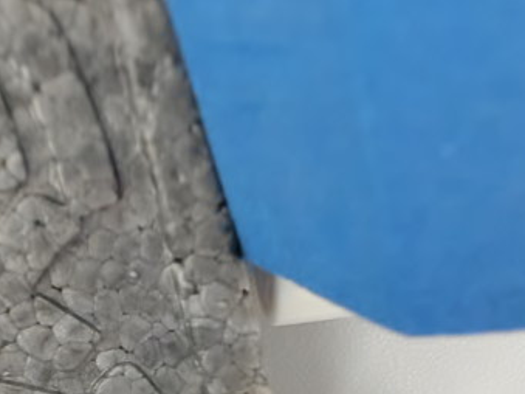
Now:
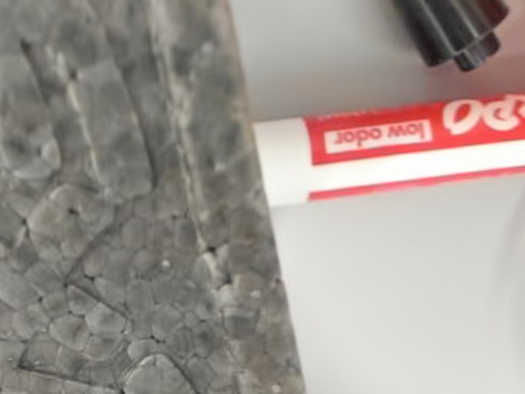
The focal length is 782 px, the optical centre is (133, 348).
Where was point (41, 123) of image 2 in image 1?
moved
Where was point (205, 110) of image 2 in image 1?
moved
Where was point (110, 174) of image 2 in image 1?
moved
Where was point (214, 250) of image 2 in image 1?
moved
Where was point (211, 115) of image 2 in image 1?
moved
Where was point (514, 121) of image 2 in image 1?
out of view
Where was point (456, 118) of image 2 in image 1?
out of view
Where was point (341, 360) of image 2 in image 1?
out of view
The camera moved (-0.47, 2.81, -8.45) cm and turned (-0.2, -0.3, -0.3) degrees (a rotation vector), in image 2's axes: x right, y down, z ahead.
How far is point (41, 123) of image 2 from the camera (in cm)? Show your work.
Same point in image 1: it moved, so can't triangulate
Estimated depth: about 6.7 cm
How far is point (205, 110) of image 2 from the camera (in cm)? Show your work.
Same point in image 1: it moved, so can't triangulate
Estimated depth: about 6.5 cm
